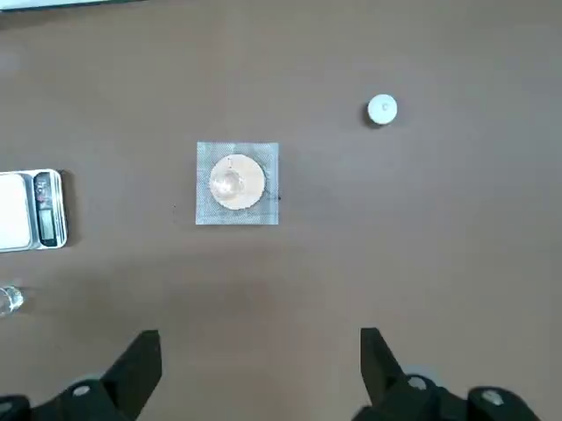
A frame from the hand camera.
| L/R of the square-plated grey balance at 212,212 w.r.t. gripper | Left. |
| the square-plated grey balance at 212,212 forward distance from tips along the gripper's axis | 36.8 cm. |
| Image-frame vertical shift to point the jaws at the square-plated grey balance at 212,212 | Up. |
